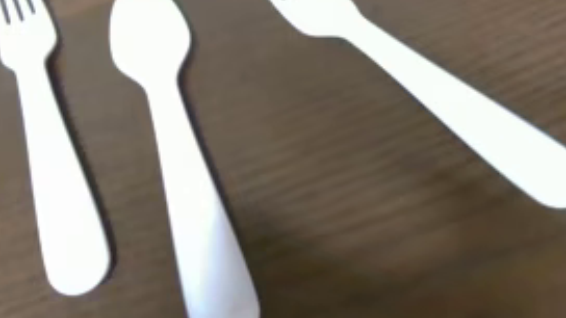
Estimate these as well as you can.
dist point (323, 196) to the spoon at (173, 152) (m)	0.060
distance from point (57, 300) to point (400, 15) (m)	0.171
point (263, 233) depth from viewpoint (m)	0.236
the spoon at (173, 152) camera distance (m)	0.257
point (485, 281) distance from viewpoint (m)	0.219
